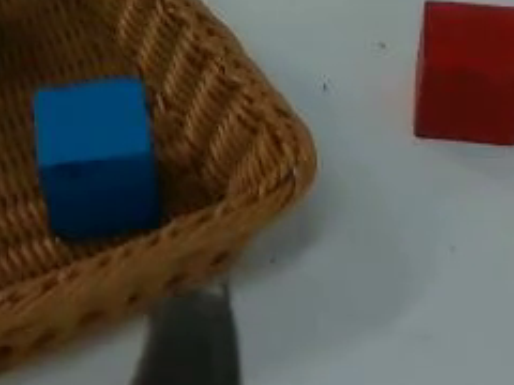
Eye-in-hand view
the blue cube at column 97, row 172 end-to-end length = 6.7 centimetres
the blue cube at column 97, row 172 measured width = 4.7 centimetres
